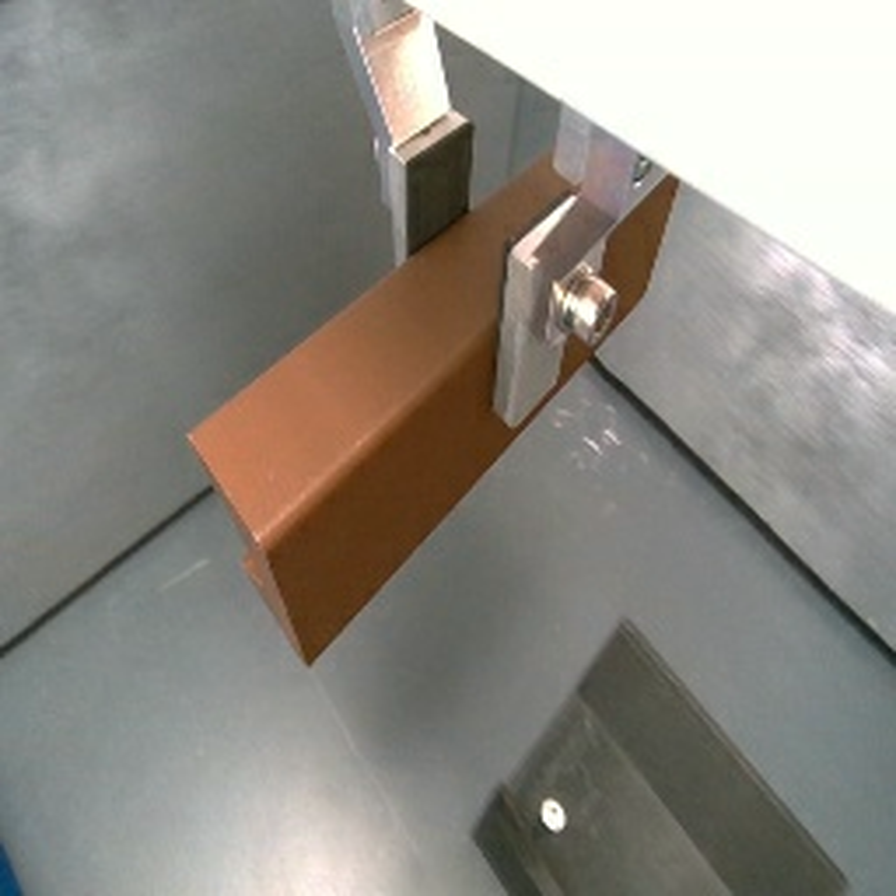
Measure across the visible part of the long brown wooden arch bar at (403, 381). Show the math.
Real size ~ 5.4 cm
Edge pixels: (347, 311), (478, 475)
Size in pixels = sqrt((478 - 347)**2 + (475 - 311)**2) = 210 px
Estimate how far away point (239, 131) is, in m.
0.322
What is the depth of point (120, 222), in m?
0.295
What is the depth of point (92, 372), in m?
0.294
